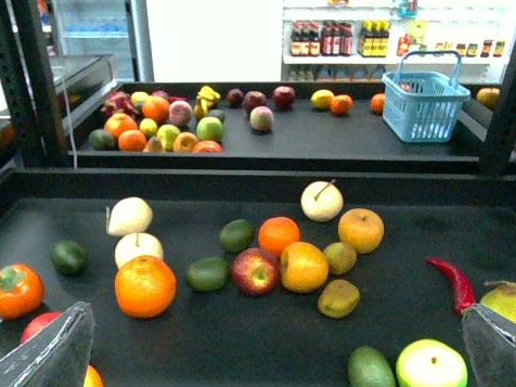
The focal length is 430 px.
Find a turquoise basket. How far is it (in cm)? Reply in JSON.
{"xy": [424, 103], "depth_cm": 134.9}
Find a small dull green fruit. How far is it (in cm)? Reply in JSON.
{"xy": [339, 298], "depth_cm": 68.7}
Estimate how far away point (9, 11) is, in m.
0.853
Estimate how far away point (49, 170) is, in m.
1.039
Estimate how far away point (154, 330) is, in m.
0.677
